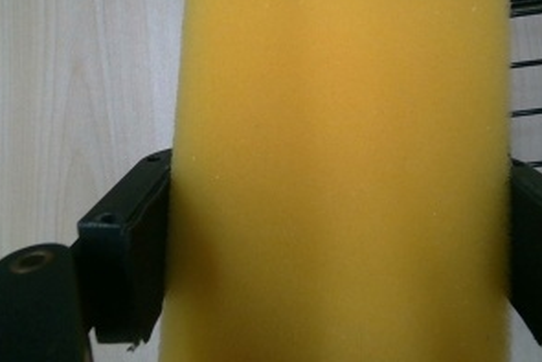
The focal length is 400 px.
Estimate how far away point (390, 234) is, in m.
0.068
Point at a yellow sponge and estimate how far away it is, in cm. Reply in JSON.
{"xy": [338, 221], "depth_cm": 6.9}
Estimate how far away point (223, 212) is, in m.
0.070
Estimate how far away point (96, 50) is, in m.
0.191
